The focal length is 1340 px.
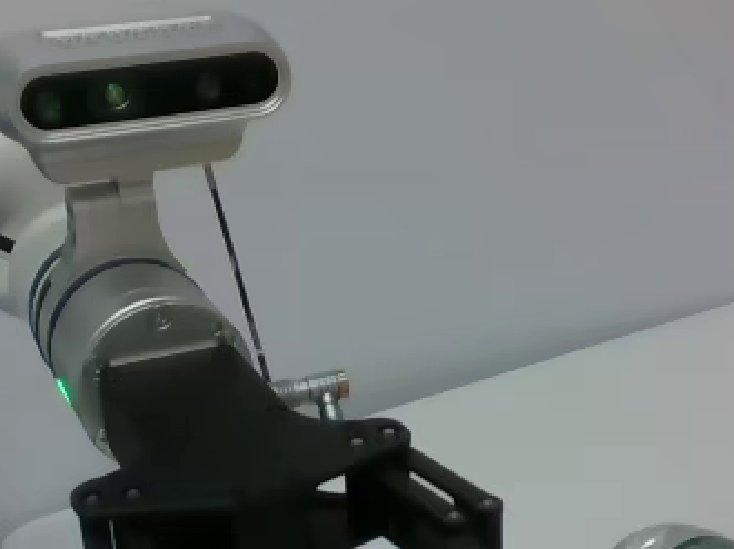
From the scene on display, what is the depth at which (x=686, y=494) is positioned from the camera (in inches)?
25.20

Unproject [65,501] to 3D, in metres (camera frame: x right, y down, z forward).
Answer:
(-0.196, 0.147, 0.860)

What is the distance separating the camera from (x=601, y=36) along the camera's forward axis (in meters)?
0.881

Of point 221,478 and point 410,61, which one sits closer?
point 221,478

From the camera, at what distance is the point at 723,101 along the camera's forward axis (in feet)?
2.954

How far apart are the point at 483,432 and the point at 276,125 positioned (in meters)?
0.238

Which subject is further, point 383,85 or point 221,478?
point 383,85

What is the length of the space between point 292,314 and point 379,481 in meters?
0.514

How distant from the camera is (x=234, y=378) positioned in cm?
39.5

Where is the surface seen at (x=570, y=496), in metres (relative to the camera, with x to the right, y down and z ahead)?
(0.101, 0.111, 0.668)

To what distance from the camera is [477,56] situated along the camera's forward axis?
0.871 meters

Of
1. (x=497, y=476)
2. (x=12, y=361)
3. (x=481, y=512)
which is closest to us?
(x=481, y=512)

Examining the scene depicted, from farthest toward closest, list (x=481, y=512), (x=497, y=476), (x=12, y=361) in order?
(x=12, y=361), (x=497, y=476), (x=481, y=512)

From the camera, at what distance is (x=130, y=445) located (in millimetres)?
374

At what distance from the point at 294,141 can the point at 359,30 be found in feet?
0.260

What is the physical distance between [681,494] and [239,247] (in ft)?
1.148

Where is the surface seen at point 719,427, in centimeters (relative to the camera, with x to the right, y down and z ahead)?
(18.4, 8.1, 71.1)

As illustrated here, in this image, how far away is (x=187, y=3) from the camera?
83.9cm

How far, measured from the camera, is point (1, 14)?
81.2cm

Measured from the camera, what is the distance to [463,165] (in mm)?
883

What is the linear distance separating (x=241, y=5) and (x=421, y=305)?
0.224 meters

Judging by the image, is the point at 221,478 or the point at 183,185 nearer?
the point at 221,478

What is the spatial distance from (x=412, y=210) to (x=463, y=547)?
1.774 ft
